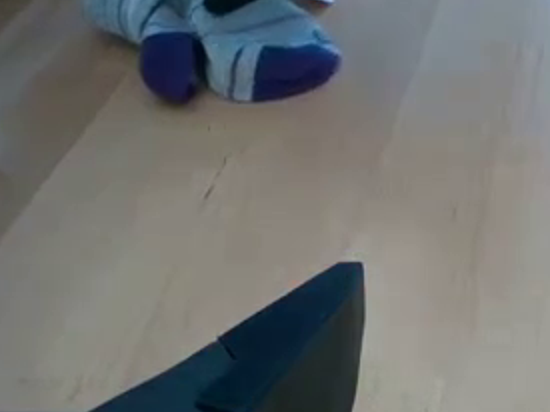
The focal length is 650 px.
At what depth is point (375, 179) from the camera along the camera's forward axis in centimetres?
26.6

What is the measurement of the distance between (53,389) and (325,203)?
11.4 centimetres

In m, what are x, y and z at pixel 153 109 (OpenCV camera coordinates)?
(-0.054, -0.046, 0.321)

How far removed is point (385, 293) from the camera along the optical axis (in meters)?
0.232

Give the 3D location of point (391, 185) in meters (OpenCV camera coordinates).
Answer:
(0.048, -0.009, 0.262)

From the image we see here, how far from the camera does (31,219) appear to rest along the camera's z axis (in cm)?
29.3

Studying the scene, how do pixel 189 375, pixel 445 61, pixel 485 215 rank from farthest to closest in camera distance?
pixel 445 61 → pixel 485 215 → pixel 189 375

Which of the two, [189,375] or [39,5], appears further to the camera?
[39,5]

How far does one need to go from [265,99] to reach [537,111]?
0.409 feet

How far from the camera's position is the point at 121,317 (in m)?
0.253

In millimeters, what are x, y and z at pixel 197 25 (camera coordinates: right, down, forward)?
(-34, -83, 310)

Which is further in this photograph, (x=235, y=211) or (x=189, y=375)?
(x=235, y=211)

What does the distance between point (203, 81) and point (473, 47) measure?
0.429ft

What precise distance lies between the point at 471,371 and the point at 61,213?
0.590 feet

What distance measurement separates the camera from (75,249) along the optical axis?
27.8 centimetres

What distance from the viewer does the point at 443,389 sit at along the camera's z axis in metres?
0.206

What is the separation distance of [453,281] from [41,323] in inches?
5.91

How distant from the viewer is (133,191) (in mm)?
291

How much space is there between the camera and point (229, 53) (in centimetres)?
30.1

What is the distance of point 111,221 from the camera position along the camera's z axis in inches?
11.14

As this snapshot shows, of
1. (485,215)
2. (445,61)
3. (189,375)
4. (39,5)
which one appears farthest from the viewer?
(39,5)

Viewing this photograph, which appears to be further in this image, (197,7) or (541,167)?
(197,7)

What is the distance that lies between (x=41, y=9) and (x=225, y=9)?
0.142m
